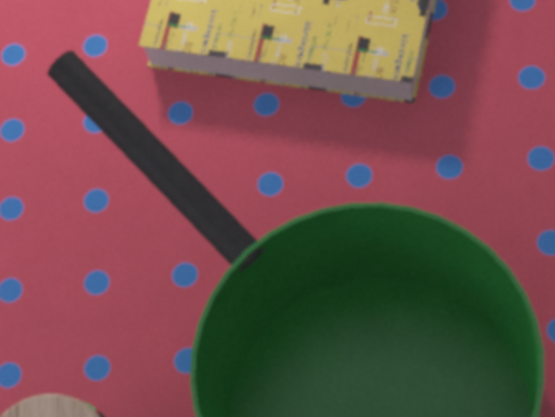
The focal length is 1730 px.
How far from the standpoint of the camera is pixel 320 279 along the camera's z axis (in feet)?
3.605

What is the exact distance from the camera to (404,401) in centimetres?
108.0

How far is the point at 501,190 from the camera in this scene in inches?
44.52

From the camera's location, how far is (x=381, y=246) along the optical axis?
1065 millimetres

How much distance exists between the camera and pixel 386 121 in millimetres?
1161

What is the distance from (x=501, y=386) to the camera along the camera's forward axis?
1.076 m

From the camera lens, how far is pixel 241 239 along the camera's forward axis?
1.014m

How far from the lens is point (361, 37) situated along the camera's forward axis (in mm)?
1152

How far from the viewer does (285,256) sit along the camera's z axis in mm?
1046
